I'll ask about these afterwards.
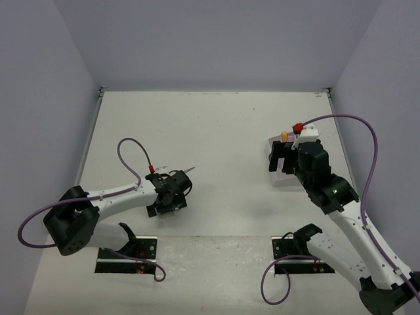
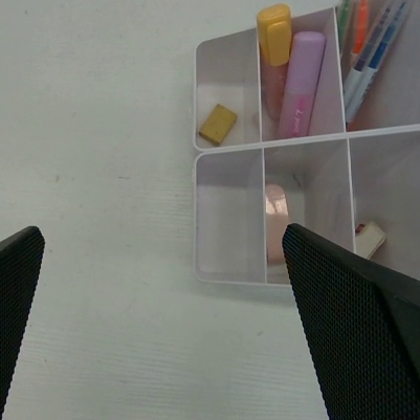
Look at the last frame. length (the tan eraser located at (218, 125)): 0.03 m
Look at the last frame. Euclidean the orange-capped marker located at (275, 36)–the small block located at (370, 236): 0.16 m
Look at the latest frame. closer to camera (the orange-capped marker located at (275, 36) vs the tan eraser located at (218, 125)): The orange-capped marker
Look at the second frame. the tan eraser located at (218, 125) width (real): 0.02 m
